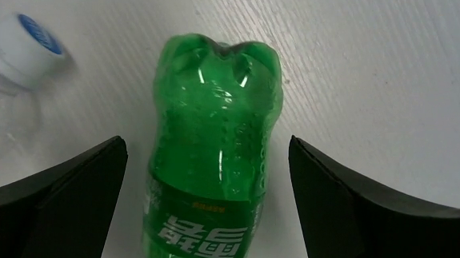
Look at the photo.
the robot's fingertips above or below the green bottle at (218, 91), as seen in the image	below
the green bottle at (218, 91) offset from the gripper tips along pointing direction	5 mm
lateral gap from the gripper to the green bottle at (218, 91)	6 mm to the right
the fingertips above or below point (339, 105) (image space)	below
